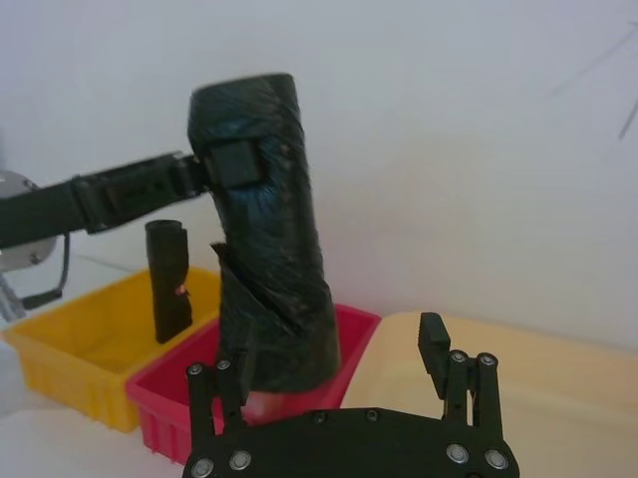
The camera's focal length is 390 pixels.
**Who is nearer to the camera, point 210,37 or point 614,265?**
Point 614,265

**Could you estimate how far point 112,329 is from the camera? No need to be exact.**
About 0.53 m

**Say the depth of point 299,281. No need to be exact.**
About 0.23 m

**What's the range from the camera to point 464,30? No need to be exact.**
About 0.35 m

